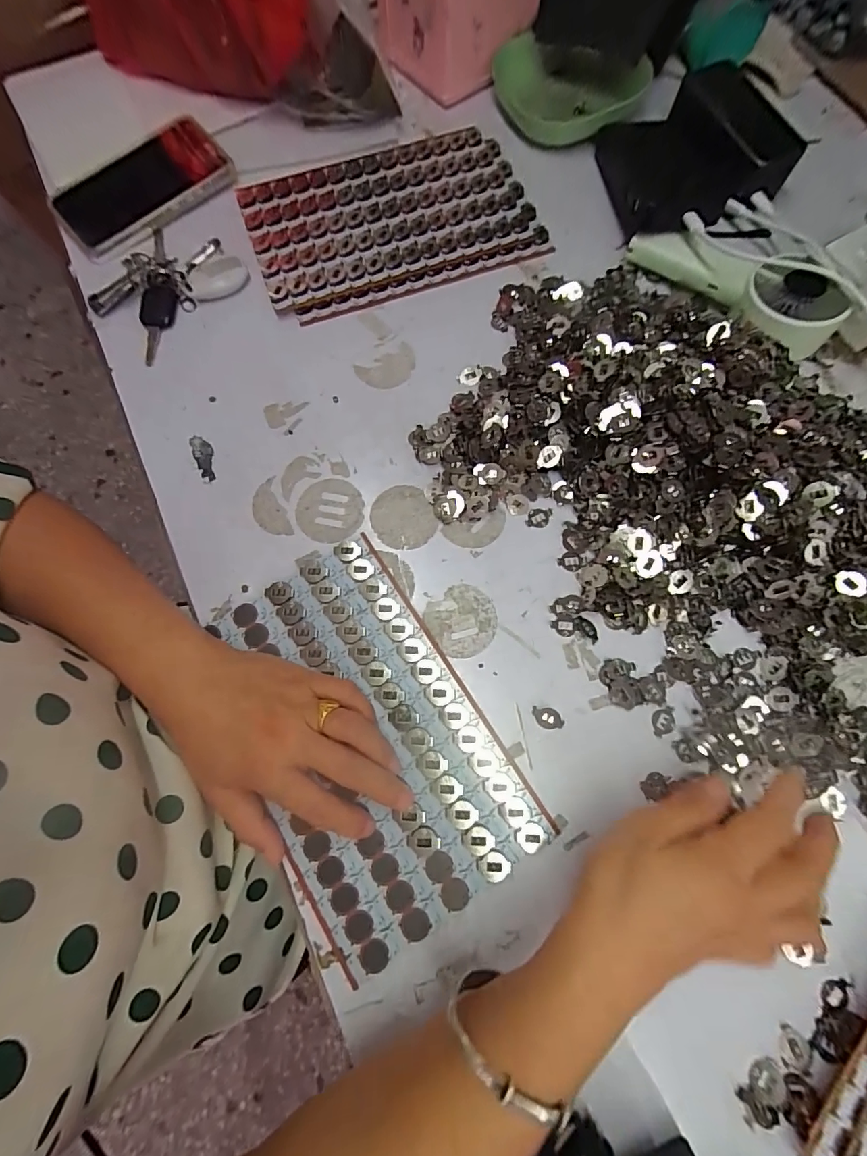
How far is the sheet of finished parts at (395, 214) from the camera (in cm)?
43.0
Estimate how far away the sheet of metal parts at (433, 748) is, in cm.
31.2
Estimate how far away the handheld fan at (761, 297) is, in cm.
38.0
